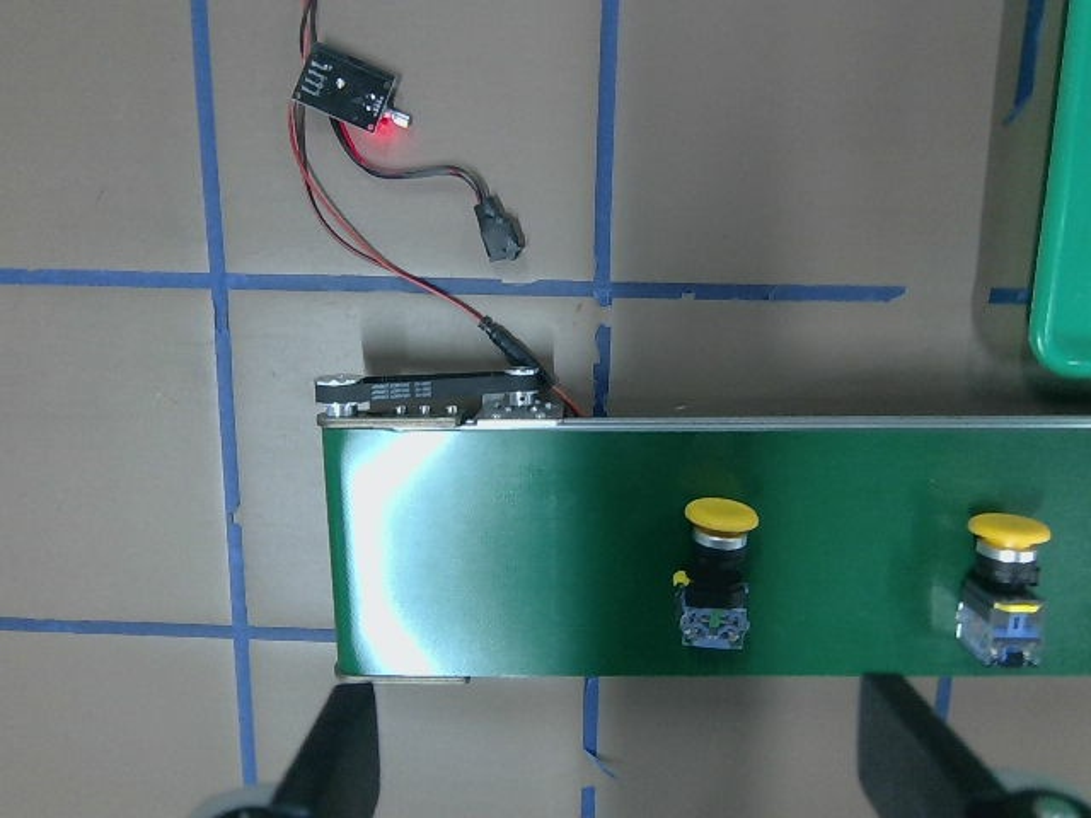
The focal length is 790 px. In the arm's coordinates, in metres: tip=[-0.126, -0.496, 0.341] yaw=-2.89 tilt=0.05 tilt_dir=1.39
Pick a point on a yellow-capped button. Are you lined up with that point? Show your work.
Yellow-capped button: pixel (1006, 532)
Going straight down, the gripper lands at: (587, 436)
Gap right in the image ≈ 0.223 m
Gap up in the image ≈ -0.053 m
Image right, in the arm's axes = (cos(yaw), sin(yaw)) = (cos(-2.89), sin(-2.89)) = (-0.969, -0.249)
Image up, in the arm's axes = (-sin(yaw), cos(yaw)) = (0.249, -0.969)
Move = gap right × image right + gap up × image up = 0.223 × (-0.969, -0.249) + (-0.053) × (0.249, -0.969) = (-0.229, -0.004) m
Target = tip + move = (-0.126, -0.496) + (-0.229, -0.004) = (-0.355, -0.500) m
Length of the move = √((-0.229)² + (-0.004)²) = 0.229 m
Lined up (within 0.02 m)? 0.229 ≥ 0.02, so no
